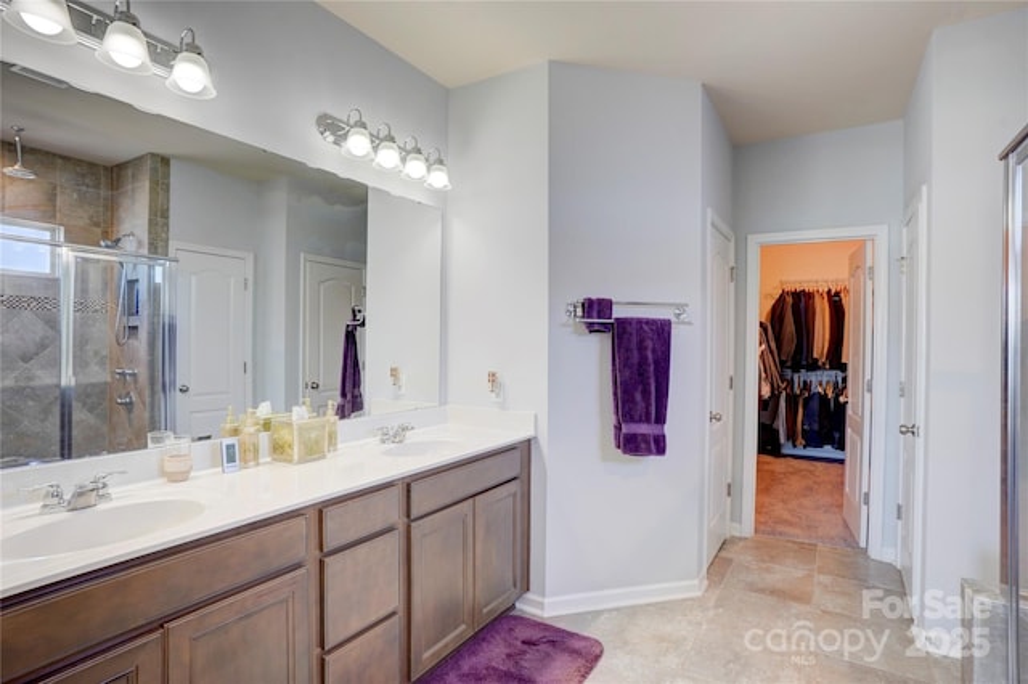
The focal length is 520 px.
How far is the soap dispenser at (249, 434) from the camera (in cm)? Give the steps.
Endpoints: (250, 408), (247, 467)
True size: about 21.7 cm
Apparent size = sqrt((250 - 247)^2 + (467 - 408)^2) = 59 px
Depth = focal length * true size / apparent size = 520 * 21.7 / 59 = 191.3 cm
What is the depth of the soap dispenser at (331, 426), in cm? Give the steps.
Endpoints: (330, 399), (333, 451)
True size: about 21.6 cm
Apparent size = sqrt((333 - 330)^2 + (451 - 399)^2) = 52 px
Depth = focal length * true size / apparent size = 520 * 21.6 / 52 = 216.0 cm
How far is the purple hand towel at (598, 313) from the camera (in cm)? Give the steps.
Endpoints: (597, 297), (597, 333)
True size: about 17.4 cm
Apparent size = 333 - 297 = 36 px
Depth = focal length * true size / apparent size = 520 * 17.4 / 36 = 251.3 cm
